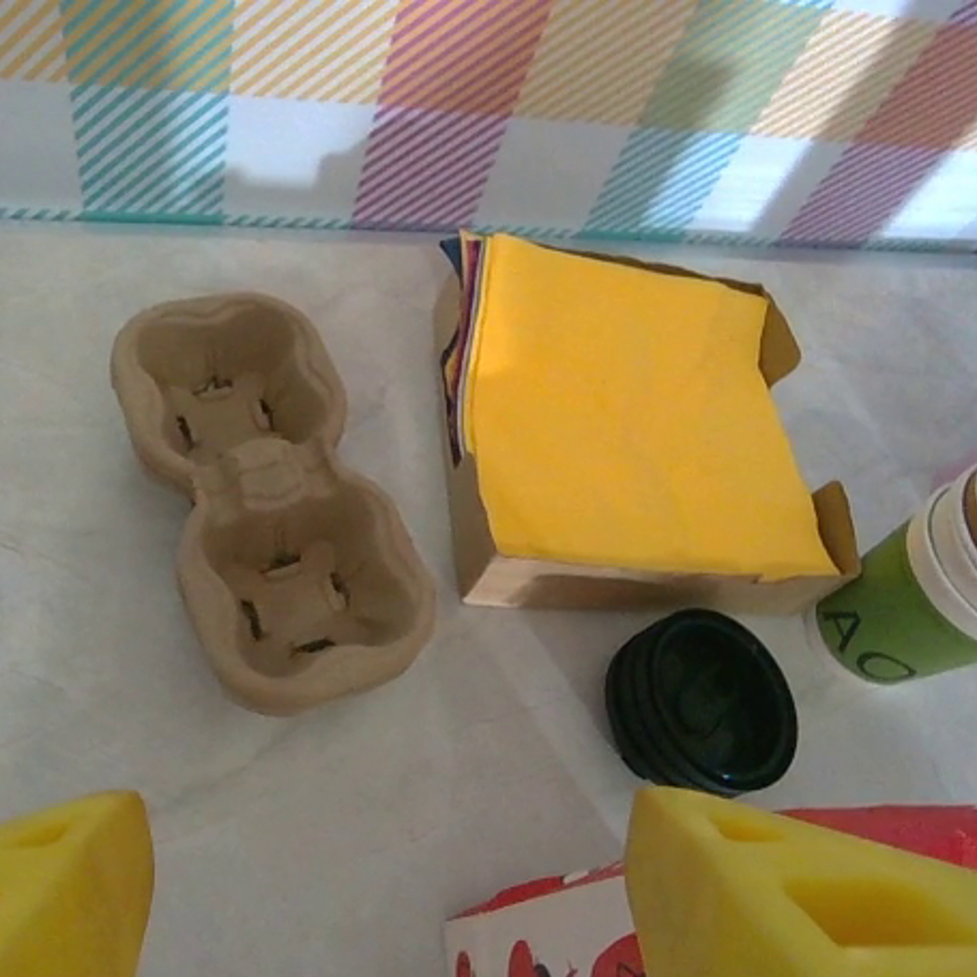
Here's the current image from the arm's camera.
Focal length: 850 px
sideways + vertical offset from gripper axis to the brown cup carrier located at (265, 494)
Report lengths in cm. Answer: left: 5.3 cm and down: 8.8 cm
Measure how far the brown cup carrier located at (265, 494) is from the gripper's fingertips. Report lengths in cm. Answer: 30.2 cm
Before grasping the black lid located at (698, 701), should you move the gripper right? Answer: yes
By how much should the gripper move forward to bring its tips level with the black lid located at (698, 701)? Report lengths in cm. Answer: 26.8 cm
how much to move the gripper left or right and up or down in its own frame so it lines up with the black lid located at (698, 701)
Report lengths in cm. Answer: right: 15.9 cm and down: 19.4 cm
